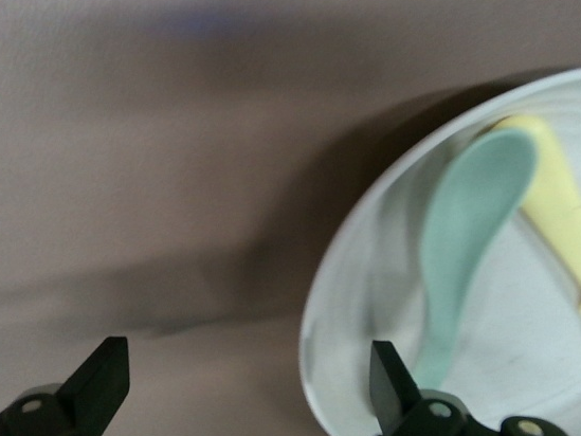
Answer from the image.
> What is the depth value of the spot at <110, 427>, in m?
0.191 m
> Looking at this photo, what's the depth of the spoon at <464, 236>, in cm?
16.1 cm
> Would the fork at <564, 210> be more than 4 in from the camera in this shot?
yep
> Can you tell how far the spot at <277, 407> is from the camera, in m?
0.204 m
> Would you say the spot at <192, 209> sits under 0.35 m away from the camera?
yep
